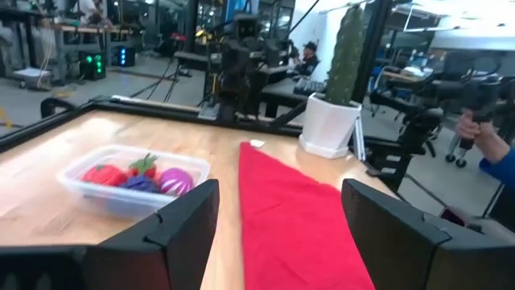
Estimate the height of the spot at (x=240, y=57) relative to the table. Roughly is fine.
Approx. 20 cm.
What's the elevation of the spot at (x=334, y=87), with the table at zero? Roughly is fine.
Approx. 17 cm.
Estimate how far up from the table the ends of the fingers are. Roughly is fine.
Approx. 18 cm.
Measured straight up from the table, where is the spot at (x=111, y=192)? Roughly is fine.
Approx. 5 cm.
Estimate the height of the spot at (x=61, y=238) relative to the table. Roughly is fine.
Approx. 0 cm.
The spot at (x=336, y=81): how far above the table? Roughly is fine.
Approx. 18 cm.
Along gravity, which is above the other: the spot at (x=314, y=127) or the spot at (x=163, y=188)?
The spot at (x=314, y=127).
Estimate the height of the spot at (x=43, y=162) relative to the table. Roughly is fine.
Approx. 0 cm.
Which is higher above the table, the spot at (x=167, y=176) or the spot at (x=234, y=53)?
The spot at (x=234, y=53).
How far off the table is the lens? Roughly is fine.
Approx. 24 cm.
